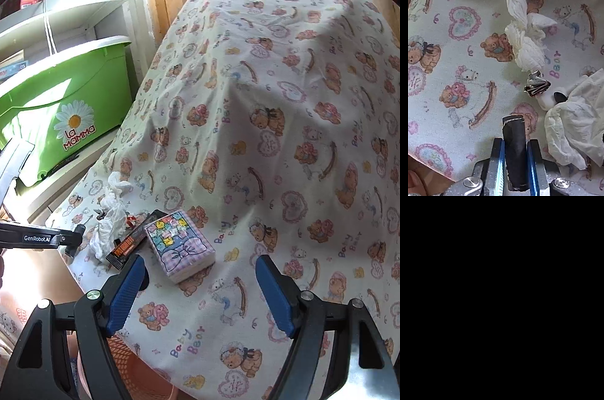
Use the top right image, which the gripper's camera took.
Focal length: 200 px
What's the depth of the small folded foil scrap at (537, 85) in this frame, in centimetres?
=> Roughly 15.4 cm.
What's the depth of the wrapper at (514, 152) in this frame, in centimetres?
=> Roughly 11.8 cm.
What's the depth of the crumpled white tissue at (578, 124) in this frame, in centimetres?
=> Roughly 13.9 cm.
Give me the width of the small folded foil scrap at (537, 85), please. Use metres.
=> Roughly 0.017 m.
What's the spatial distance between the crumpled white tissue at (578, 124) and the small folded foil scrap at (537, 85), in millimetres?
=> Roughly 44 mm.
